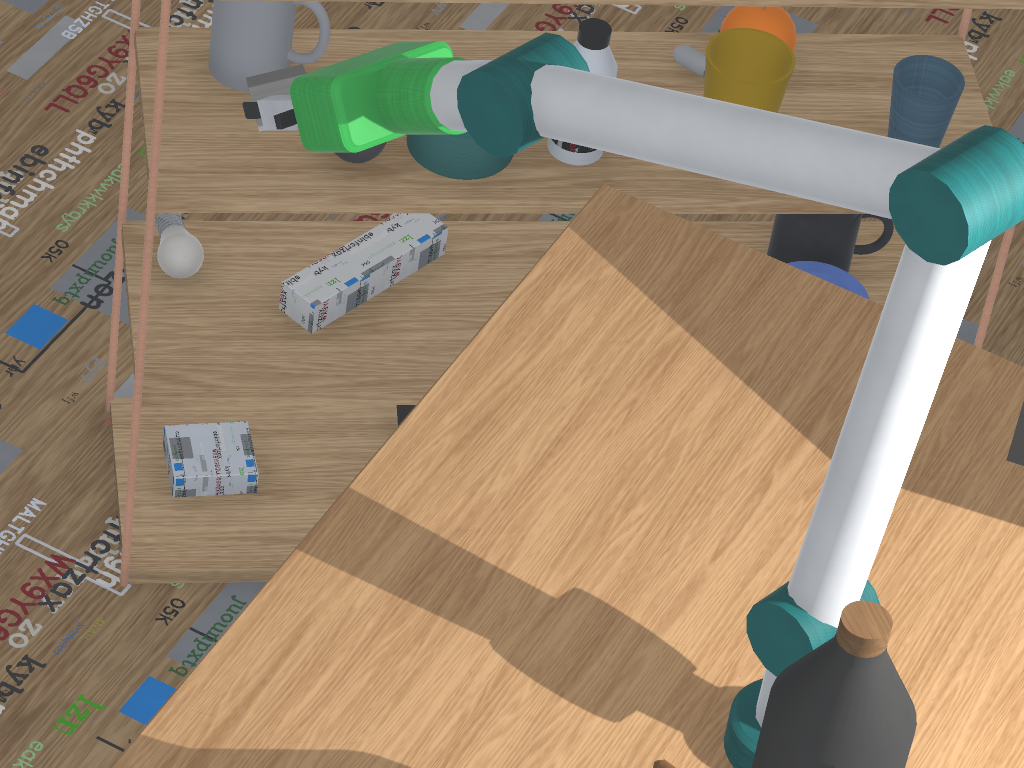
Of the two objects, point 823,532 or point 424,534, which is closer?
point 823,532

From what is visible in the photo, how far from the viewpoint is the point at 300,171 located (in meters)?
3.529

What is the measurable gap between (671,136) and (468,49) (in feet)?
4.518

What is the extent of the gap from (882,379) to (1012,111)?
229.1cm

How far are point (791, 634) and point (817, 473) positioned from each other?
32.9 centimetres

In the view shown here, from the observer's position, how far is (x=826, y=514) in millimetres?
2381

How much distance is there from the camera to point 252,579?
12.602ft

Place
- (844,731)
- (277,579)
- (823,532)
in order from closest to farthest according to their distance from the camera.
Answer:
(844,731), (823,532), (277,579)

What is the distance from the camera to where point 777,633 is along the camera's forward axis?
2453 mm

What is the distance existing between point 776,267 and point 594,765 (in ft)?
1.724

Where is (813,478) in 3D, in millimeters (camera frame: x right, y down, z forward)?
(213, 67, 2751)

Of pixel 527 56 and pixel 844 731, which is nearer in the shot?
pixel 844 731

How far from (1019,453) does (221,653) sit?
1.800ft

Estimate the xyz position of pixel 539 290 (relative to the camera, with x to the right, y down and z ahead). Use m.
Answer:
(0.020, -0.069, 2.860)

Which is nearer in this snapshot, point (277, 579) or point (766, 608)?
point (766, 608)

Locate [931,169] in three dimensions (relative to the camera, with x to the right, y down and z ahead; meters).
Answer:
(0.234, -0.120, 2.170)

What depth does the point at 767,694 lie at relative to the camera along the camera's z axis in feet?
8.226

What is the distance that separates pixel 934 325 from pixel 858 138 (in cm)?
11.7

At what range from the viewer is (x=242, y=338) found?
3.715 meters

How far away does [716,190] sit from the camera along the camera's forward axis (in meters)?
3.579

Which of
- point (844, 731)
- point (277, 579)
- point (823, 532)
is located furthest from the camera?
point (277, 579)

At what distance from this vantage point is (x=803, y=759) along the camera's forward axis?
2252 millimetres

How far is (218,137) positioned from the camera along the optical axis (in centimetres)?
354.9
